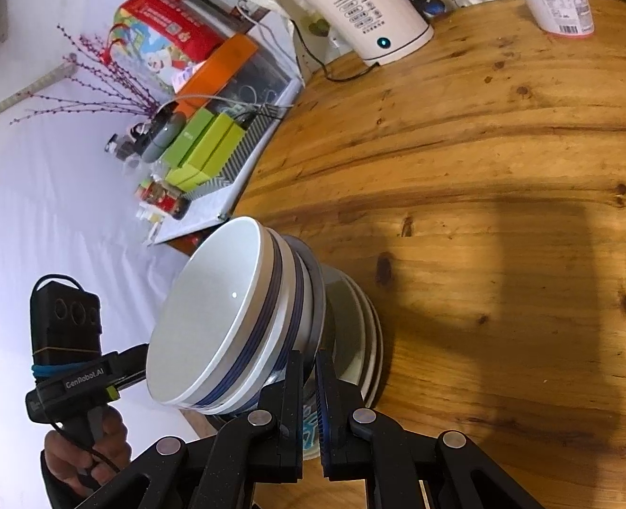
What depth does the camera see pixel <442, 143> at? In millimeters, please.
Looks like 233mm.

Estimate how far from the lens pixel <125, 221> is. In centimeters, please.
Depth: 100.2cm.

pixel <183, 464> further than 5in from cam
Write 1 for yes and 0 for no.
0

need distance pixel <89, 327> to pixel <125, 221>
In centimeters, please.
Estimated: 98.1cm.

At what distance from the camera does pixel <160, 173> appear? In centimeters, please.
Estimated at 81.4cm.

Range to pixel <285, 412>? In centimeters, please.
Approximately 7.8cm.

